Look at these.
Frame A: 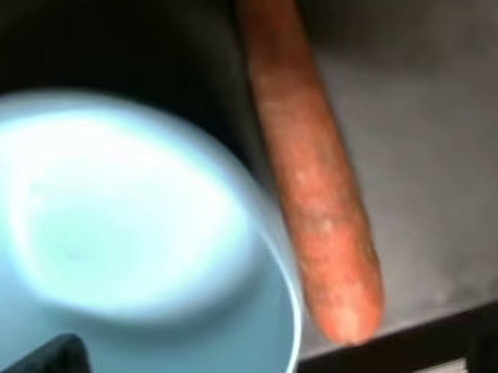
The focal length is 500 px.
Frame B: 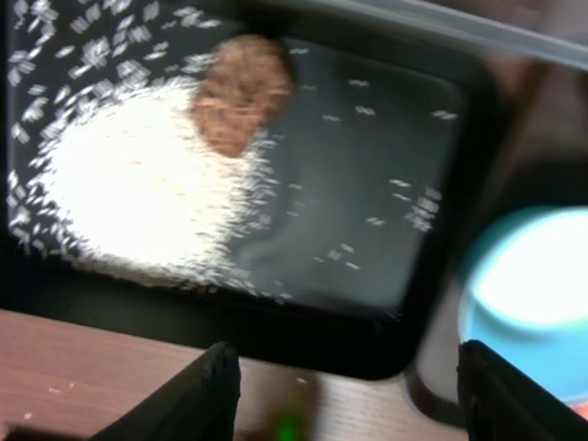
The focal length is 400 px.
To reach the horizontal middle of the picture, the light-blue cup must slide left.
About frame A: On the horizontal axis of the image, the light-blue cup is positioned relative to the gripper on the left.
